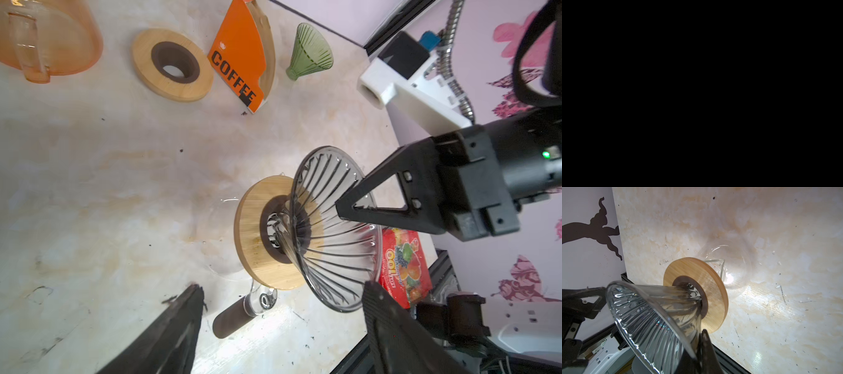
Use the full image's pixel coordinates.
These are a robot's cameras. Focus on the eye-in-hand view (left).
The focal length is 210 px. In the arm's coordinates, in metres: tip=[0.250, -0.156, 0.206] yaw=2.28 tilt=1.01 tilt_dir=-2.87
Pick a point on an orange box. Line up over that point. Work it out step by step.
Orange box: at (235, 55)
Going straight down, the gripper lands at: (185, 285)
Error right in the picture ≈ 0.009 m
Error up in the picture ≈ 0.296 m
Picture right, in the arm's axes = (cos(yaw), sin(yaw)) = (cos(2.28), sin(2.28)) = (-0.651, 0.759)
Picture up, in the arm's axes = (-sin(yaw), cos(yaw)) = (-0.759, -0.651)
Move = error right × picture right + error up × picture up = 0.009 × (-0.651, 0.759) + 0.296 × (-0.759, -0.651) = (-0.231, -0.186) m
New position = tip + move = (0.250, -0.156) + (-0.231, -0.186) = (0.019, -0.342) m
Length of the move = √((-0.231)² + (-0.186)²) = 0.297 m
Lined up to begin with (within 0.02 m)? 0.297 ≥ 0.02, so no
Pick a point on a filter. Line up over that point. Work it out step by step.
Filter: at (269, 51)
Going straight down, the gripper lands at: (185, 285)
Error right in the picture ≈ 0.049 m
Error up in the picture ≈ 0.297 m
Picture right, in the arm's axes = (cos(yaw), sin(yaw)) = (cos(2.28), sin(2.28)) = (-0.651, 0.759)
Picture up, in the arm's axes = (-sin(yaw), cos(yaw)) = (-0.759, -0.651)
Move = error right × picture right + error up × picture up = 0.049 × (-0.651, 0.759) + 0.297 × (-0.759, -0.651) = (-0.257, -0.156) m
New position = tip + move = (0.250, -0.156) + (-0.257, -0.156) = (-0.007, -0.312) m
Length of the move = √((-0.257)² + (-0.156)²) = 0.301 m
Lined up to begin with (within 0.02 m)? 0.301 ≥ 0.02, so no
